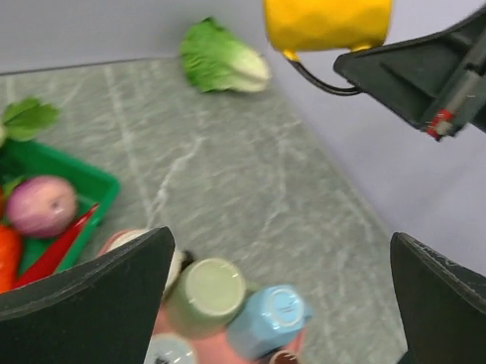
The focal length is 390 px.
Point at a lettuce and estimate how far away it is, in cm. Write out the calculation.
Location: (221, 56)
Edge pixels: (183, 37), (256, 92)
Size in the image = sqrt((256 - 183)^2 + (92 - 37)^2) = 91 px
True size ≈ 17.0 cm
Depth = focal length * true size / size in the image = 390 * 17.0 / 91 = 72.9 cm
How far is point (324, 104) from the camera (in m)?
0.86
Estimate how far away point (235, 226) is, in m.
0.64
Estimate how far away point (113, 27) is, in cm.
64.5
